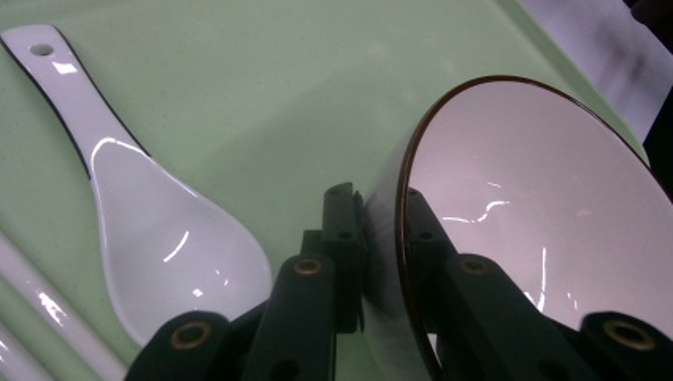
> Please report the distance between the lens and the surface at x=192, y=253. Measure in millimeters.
123 millimeters
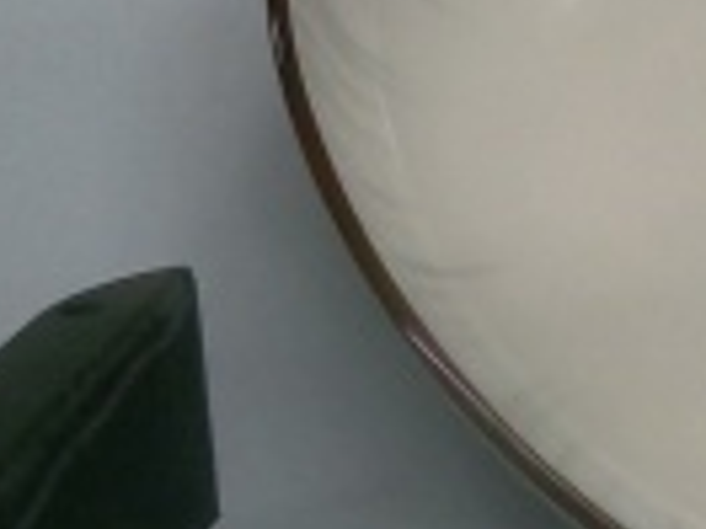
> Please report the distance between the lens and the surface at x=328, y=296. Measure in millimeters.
155 millimeters
